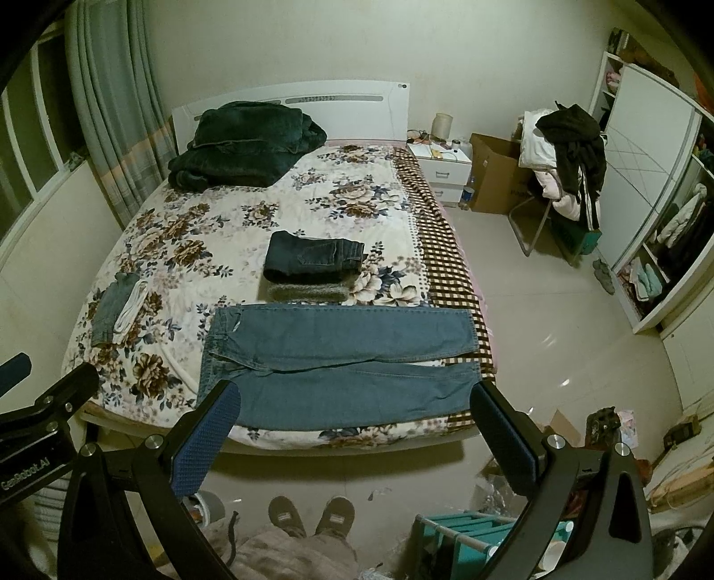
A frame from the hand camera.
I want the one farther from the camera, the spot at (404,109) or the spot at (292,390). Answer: The spot at (404,109)
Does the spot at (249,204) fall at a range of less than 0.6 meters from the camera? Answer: No
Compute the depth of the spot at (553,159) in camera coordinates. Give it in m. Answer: 1.21 meters
